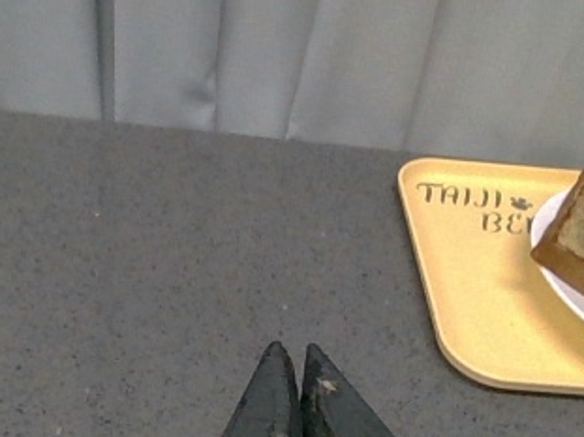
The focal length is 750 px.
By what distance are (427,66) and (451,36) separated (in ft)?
0.095

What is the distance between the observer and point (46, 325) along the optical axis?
0.423m

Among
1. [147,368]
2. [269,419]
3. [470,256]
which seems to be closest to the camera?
[269,419]

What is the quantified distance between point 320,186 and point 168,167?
119 mm

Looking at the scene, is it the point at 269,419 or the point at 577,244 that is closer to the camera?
the point at 269,419

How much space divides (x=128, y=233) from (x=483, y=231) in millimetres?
255

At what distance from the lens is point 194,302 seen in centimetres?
45.7

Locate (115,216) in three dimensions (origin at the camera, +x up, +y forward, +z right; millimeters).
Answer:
(1, 519, -124)

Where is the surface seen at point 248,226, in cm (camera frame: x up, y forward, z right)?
(-0.5, 53.3, -3.1)

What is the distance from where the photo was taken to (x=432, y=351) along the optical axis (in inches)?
17.83

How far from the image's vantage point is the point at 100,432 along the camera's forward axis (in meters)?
0.367

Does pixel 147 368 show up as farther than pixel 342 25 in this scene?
No

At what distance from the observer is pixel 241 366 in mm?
420

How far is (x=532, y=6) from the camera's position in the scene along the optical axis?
56.6cm

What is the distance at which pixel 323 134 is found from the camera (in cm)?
63.2

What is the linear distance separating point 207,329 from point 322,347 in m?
0.068

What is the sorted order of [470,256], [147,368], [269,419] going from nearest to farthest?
[269,419], [147,368], [470,256]

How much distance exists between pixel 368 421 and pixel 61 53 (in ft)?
1.838

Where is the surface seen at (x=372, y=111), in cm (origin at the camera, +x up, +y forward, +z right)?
(8.6, 62.0, 6.4)

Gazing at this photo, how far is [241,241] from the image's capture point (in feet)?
1.696

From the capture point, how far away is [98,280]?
0.461 m

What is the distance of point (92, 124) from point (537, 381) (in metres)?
0.397

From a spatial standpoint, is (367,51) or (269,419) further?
(367,51)
